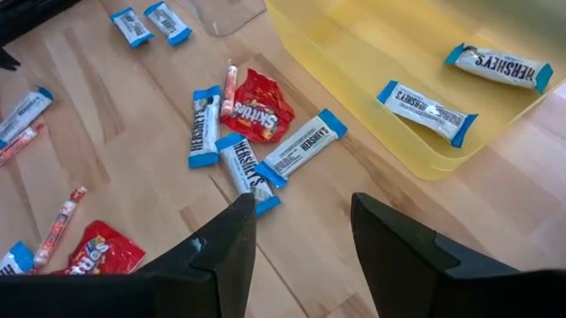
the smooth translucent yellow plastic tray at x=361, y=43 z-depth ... 35.8 cm.
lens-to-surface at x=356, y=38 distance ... 36.3 cm.
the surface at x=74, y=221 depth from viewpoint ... 31.9 cm.
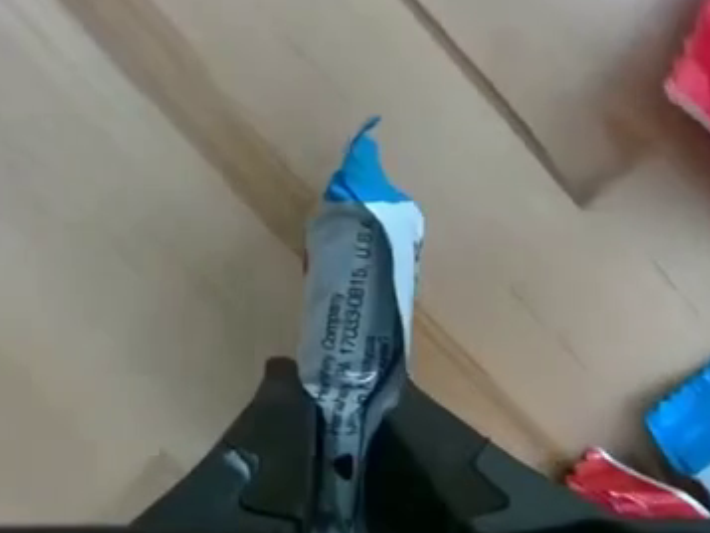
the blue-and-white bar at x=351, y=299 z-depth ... 8.4 cm.
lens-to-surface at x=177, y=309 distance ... 11.7 cm.
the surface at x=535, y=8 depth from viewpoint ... 11.9 cm.
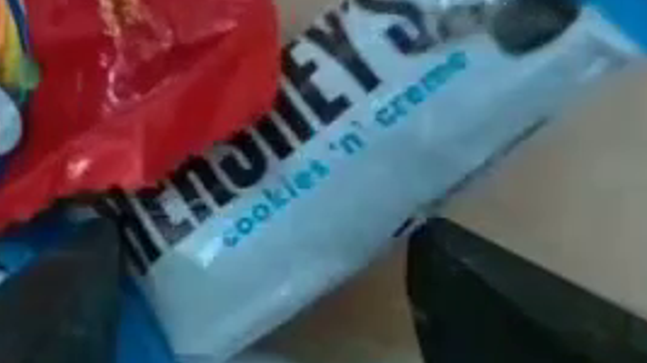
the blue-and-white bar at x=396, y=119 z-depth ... 10.4 cm.
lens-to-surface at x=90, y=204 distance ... 10.7 cm.
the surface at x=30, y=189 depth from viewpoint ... 10.2 cm.
